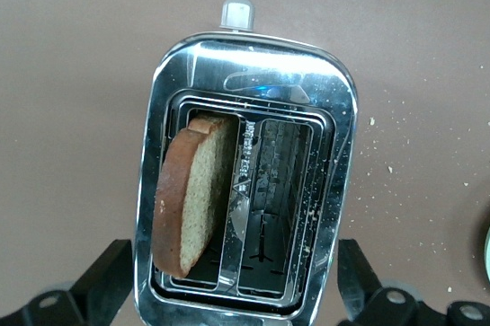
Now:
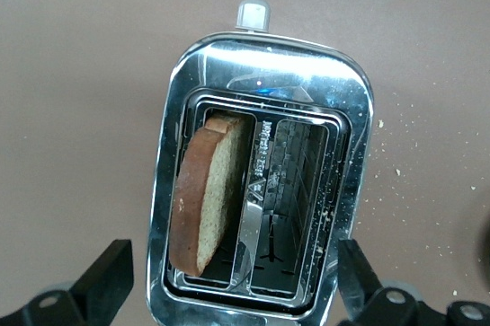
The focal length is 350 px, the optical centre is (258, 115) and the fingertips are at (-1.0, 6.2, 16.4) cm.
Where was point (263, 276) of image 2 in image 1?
[252, 276]
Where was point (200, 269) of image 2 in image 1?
[184, 271]
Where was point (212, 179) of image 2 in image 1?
[195, 180]
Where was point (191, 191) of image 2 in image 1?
[172, 193]
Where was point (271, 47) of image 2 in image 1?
[253, 46]
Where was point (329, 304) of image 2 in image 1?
[318, 304]
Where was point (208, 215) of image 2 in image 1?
[191, 217]
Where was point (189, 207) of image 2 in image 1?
[170, 208]
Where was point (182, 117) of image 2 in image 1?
[166, 118]
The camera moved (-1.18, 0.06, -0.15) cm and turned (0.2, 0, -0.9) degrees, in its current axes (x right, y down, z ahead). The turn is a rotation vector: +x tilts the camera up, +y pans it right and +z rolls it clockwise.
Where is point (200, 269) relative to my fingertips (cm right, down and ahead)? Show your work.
Same point in image 1: (184, 271)
Lens distortion: small
Corrected for the turn = (184, 271) rotated by (-0.2, 0, 0.9) degrees = (181, 271)
Disparity in x = 181 - 200 = -19 px
Pixels from centre = 181 - 258 = -77 px
Depth = (focal length × move right - pixels from centre × move ahead) / disparity = (350 × (-1.18) - (-77) × (-0.15)) / (-19) = (-413 - 11.55) / (-19) = -424.55 / (-19) = 22.3 cm
Right of the camera = (x - centre x) × depth / focal length = (200 - 258) × 22.3 / 350 = -3.7 cm
Down from the camera = (y - centre y) × depth / focal length = (269 - 115) × 22.3 / 350 = 9.8 cm
Offset = (right, down, depth) - fingertips = (-3.7, 9.8, 22.3) - (-1.0, 6.2, 16.4) = (-2.7, 3.6, 5.9) cm
Between the fingers? no
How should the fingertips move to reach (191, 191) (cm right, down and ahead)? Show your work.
Same point in image 1: (172, 193)
Lens distortion: small, but there's too little parallax to triangulate reliably
Depth by eye ≈ 20.5 cm
Right of the camera = (x - centre x) × depth / focal length = (191 - 258) × 20.5 / 350 = -3.9 cm
Down from the camera = (y - centre y) × depth / focal length = (191 - 115) × 20.5 / 350 = 4.5 cm
Offset = (right, down, depth) - fingertips = (-3.9, 4.5, 20.5) - (-1.0, 6.2, 16.4) = (-2.9, -1.7, 4.1) cm
Between the fingers? no
